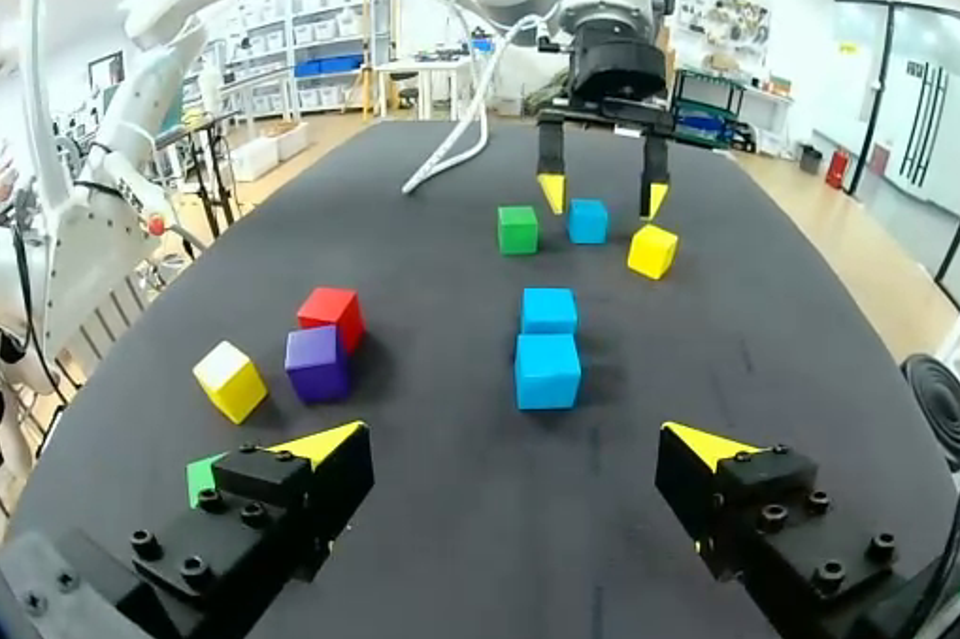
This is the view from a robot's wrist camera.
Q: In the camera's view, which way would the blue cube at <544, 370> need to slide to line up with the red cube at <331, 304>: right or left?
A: left
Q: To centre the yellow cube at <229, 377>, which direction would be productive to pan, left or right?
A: left
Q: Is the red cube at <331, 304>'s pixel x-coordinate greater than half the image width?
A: no
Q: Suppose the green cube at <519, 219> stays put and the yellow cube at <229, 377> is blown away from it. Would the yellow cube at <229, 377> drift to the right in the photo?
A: no
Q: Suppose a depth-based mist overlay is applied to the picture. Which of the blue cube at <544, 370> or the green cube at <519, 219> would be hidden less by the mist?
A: the blue cube
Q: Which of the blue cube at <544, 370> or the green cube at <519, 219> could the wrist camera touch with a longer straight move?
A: the green cube
